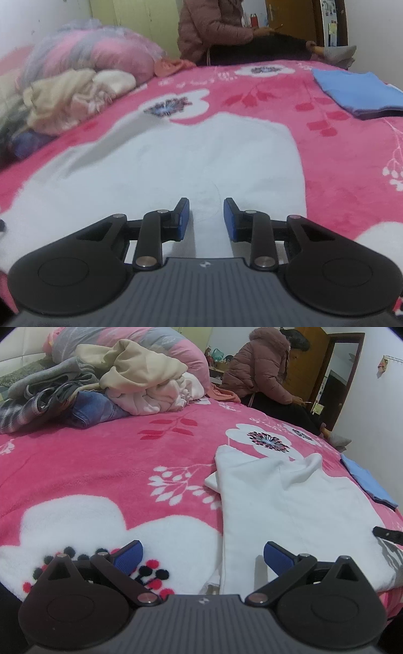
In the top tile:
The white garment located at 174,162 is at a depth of 213mm.
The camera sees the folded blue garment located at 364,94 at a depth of 327mm.
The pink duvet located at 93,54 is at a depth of 664mm.
